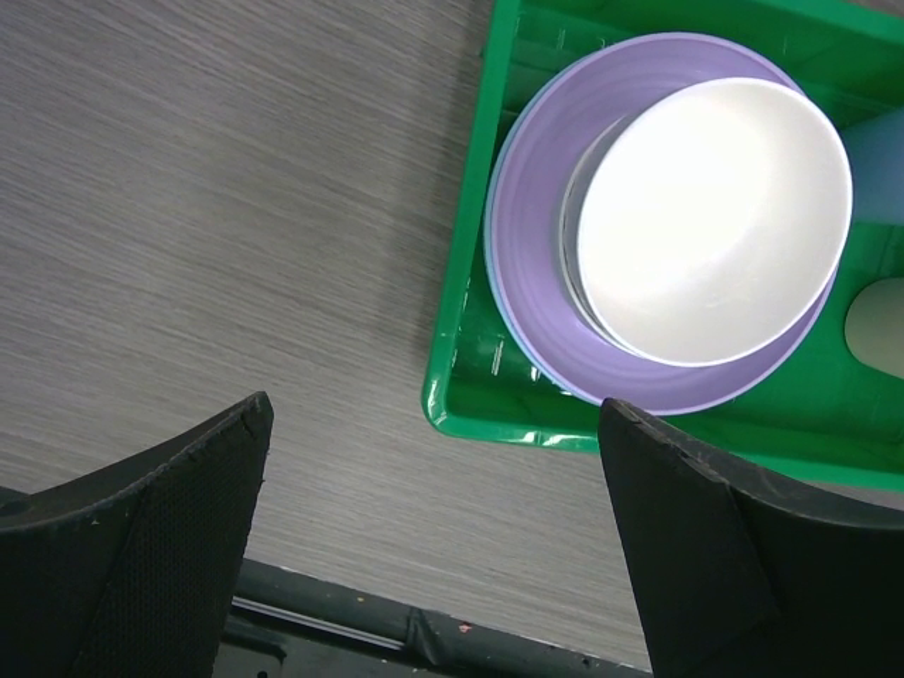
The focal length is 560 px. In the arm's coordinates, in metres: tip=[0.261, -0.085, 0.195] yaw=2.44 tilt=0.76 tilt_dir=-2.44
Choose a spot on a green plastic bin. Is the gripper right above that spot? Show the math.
Green plastic bin: at (824, 420)
Going straight down, the gripper lands at: (395, 331)
Offset right in the picture ≈ 0.293 m
Offset up in the picture ≈ -0.064 m
Picture right, in the arm's axes = (cos(yaw), sin(yaw)) = (cos(2.44), sin(2.44)) = (-0.764, 0.645)
Picture up, in the arm's axes = (-sin(yaw), cos(yaw)) = (-0.645, -0.764)
Move = offset right * picture right + offset up * picture up = 0.293 * (-0.764, 0.645) + (-0.064) * (-0.645, -0.764) = (-0.183, 0.238) m
Target = tip + move = (0.261, -0.085) + (-0.183, 0.238) = (0.078, 0.153) m
Length of the move = sqrt((-0.183)^2 + 0.238^2) = 0.300 m
Lined up (within 0.02 m)? 0.300 >= 0.02, so no
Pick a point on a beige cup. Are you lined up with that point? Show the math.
Beige cup: at (873, 325)
Going straight down, the gripper lands at: (395, 331)
Offset right in the picture ≈ 0.297 m
Offset up in the picture ≈ 0.003 m
Picture right, in the arm's axes = (cos(yaw), sin(yaw)) = (cos(2.44), sin(2.44)) = (-0.764, 0.645)
Picture up, in the arm's axes = (-sin(yaw), cos(yaw)) = (-0.645, -0.764)
Move = offset right * picture right + offset up * picture up = 0.297 * (-0.764, 0.645) + 0.003 * (-0.645, -0.764) = (-0.229, 0.189) m
Target = tip + move = (0.261, -0.085) + (-0.229, 0.189) = (0.032, 0.104) m
Length of the move = sqrt((-0.229)^2 + 0.189^2) = 0.297 m
Lined up (within 0.02 m)? 0.297 >= 0.02, so no
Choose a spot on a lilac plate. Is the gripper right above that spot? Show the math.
Lilac plate: at (616, 81)
Going straight down, the gripper lands at: (395, 331)
Offset right in the picture ≈ 0.115 m
Offset up in the picture ≈ 0.137 m
Picture right, in the arm's axes = (cos(yaw), sin(yaw)) = (cos(2.44), sin(2.44)) = (-0.764, 0.645)
Picture up, in the arm's axes = (-sin(yaw), cos(yaw)) = (-0.645, -0.764)
Move = offset right * picture right + offset up * picture up = 0.115 * (-0.764, 0.645) + 0.137 * (-0.645, -0.764) = (-0.176, -0.030) m
Target = tip + move = (0.261, -0.085) + (-0.176, -0.030) = (0.085, -0.115) m
Length of the move = sqrt((-0.176)^2 + (-0.030)^2) = 0.179 m
Lined up (within 0.02 m)? 0.179 >= 0.02, so no
